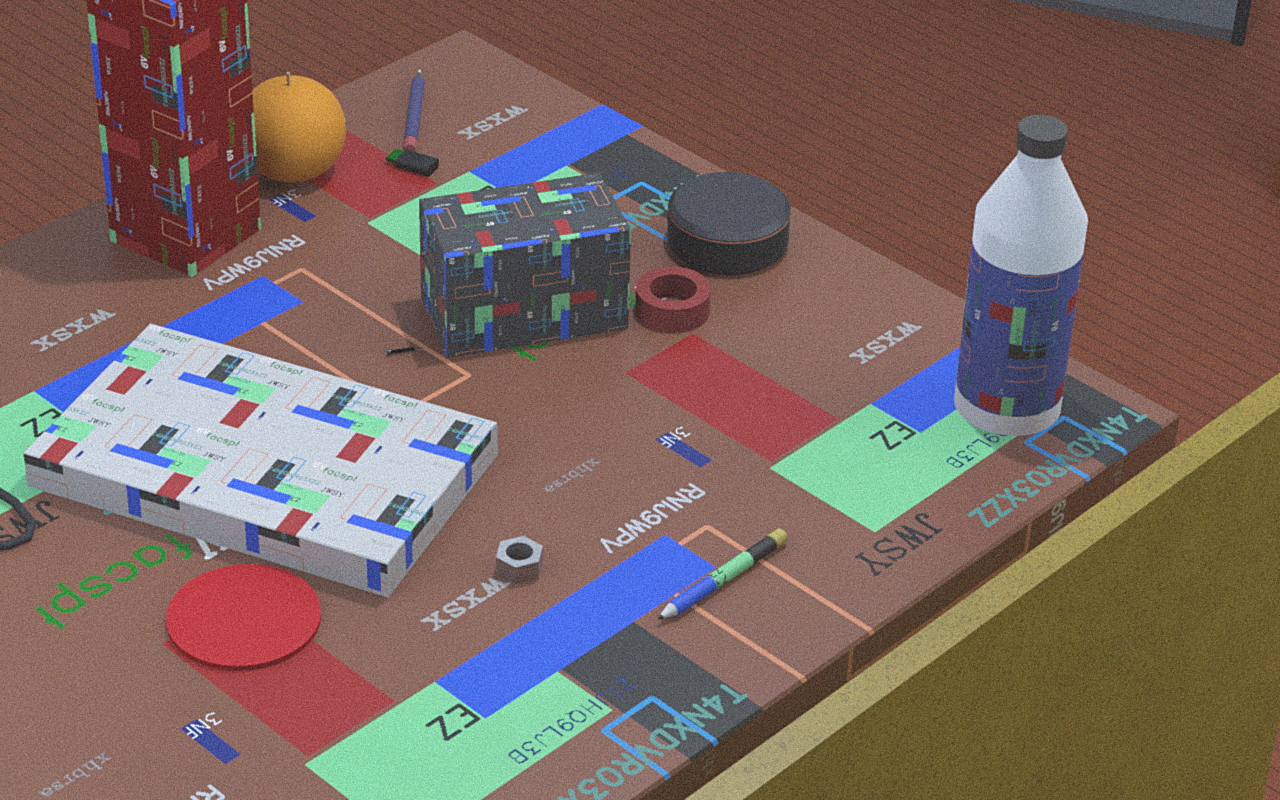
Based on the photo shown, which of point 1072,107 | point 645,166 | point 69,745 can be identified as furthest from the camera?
point 1072,107

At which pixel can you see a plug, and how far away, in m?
[413,162], 2.092 m

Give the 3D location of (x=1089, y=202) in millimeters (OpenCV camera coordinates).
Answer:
(523, -230, 3389)

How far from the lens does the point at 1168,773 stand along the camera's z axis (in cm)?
185.5

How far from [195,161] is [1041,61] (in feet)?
6.239

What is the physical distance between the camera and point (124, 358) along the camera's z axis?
1.862 meters

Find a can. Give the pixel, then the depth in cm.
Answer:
(728, 223), 199.2 cm

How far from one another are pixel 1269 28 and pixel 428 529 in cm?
224.9

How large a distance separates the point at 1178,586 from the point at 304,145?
0.697 metres

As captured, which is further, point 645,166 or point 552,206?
point 645,166

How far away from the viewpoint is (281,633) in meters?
1.692

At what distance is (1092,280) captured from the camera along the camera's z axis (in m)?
3.261

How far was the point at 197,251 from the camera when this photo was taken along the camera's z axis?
1.978 meters

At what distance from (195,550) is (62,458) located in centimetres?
10.4

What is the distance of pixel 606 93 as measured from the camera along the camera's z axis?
11.663ft

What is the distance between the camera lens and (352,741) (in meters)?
1.628

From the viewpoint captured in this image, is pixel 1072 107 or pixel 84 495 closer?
pixel 84 495

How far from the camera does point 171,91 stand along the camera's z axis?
1898 millimetres

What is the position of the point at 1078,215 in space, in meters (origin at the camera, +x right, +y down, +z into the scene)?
(0.270, -0.113, 1.791)
